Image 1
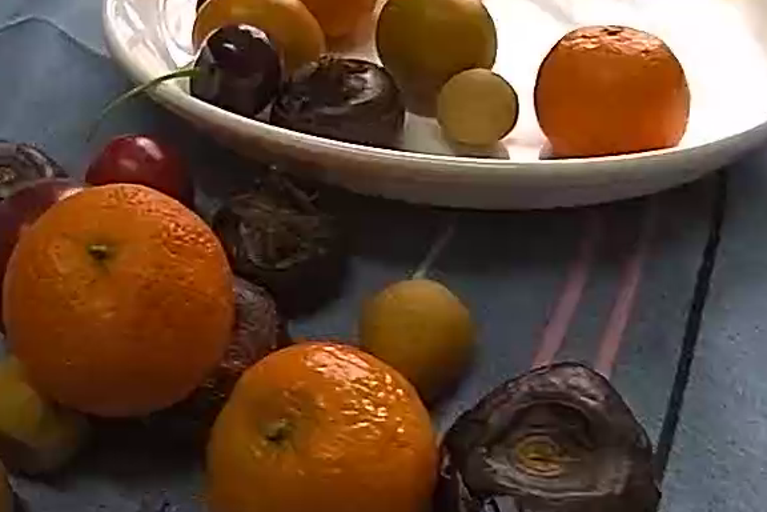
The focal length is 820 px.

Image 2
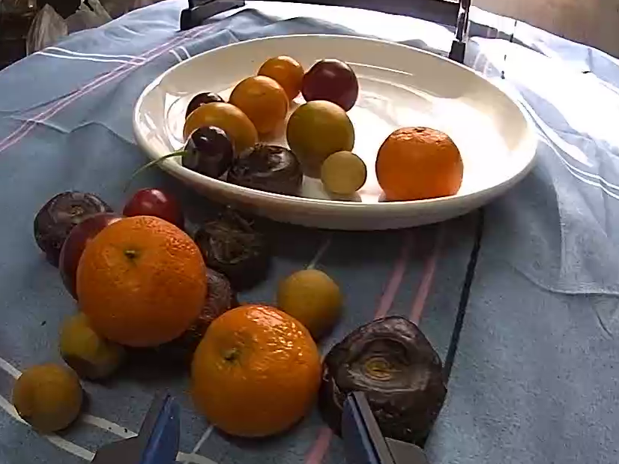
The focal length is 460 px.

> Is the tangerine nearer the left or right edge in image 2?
left
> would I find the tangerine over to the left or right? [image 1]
left
